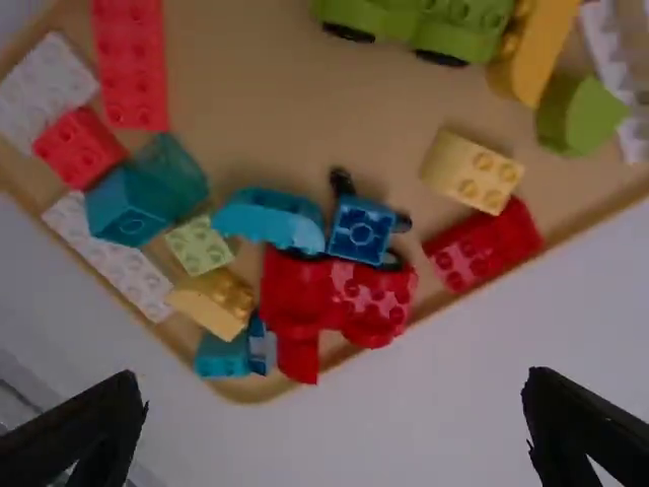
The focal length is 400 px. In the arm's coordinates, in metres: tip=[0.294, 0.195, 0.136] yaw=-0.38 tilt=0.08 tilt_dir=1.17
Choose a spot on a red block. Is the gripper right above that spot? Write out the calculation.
Red block: at (484, 247)
Going straight down, the gripper lands at: (333, 220)
Error right in the picture: about 0.089 m
Error up in the picture: about -0.019 m
Picture right, in the arm's axes = (cos(yaw), sin(yaw)) = (cos(-0.38), sin(-0.38)) = (0.929, -0.371)
Picture up, in the arm's axes = (-sin(yaw), cos(yaw)) = (0.371, 0.929)
Move = error right * picture right + error up * picture up = 0.089 * (0.929, -0.371) + (-0.019) * (0.371, 0.929) = (0.076, -0.051) m
Goal = tip + move = (0.294, 0.195) + (0.076, -0.051) = (0.370, 0.144) m
Distance to move = sqrt(0.076^2 + (-0.051)^2) = 0.092 m
Lined up (within 0.02 m)? 0.092 >= 0.02, so no
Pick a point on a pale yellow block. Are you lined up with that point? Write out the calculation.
Pale yellow block: at (474, 170)
Going straight down, the gripper lands at: (333, 220)
Error right in the picture: about 0.078 m
Error up in the picture: about 0.026 m
Picture right, in the arm's axes = (cos(yaw), sin(yaw)) = (cos(-0.38), sin(-0.38)) = (0.929, -0.371)
Picture up, in the arm's axes = (-sin(yaw), cos(yaw)) = (0.371, 0.929)
Move = error right * picture right + error up * picture up = 0.078 * (0.929, -0.371) + 0.026 * (0.371, 0.929) = (0.082, -0.005) m
Goal = tip + move = (0.294, 0.195) + (0.082, -0.005) = (0.376, 0.190) m
Distance to move = sqrt(0.082^2 + (-0.005)^2) = 0.082 m
Lined up (within 0.02 m)? 0.082 >= 0.02, so no
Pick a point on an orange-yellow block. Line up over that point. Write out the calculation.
Orange-yellow block: at (536, 49)
Going straight down, the gripper lands at: (333, 220)
Error right in the picture: about 0.095 m
Error up in the picture: about 0.086 m
Picture right, in the arm's axes = (cos(yaw), sin(yaw)) = (cos(-0.38), sin(-0.38)) = (0.929, -0.371)
Picture up, in the arm's axes = (-sin(yaw), cos(yaw)) = (0.371, 0.929)
Move = error right * picture right + error up * picture up = 0.095 * (0.929, -0.371) + 0.086 * (0.371, 0.929) = (0.120, 0.045) m
Goal = tip + move = (0.294, 0.195) + (0.120, 0.045) = (0.414, 0.240) m
Distance to move = sqrt(0.120^2 + 0.045^2) = 0.128 m
Lined up before moving (within 0.02 m)? 0.128 >= 0.02, so no
